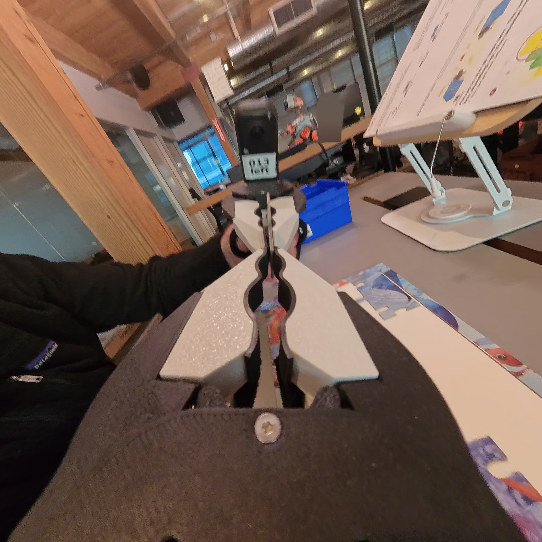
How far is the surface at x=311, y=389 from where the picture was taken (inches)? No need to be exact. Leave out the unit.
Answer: 3
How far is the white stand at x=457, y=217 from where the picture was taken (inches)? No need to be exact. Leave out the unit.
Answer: 15
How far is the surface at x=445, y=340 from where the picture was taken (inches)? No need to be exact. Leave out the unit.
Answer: 9
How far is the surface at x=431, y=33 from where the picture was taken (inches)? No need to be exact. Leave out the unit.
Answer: 16
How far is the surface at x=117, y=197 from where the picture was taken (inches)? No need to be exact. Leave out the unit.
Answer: 30
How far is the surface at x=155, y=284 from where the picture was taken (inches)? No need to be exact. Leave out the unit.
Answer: 17
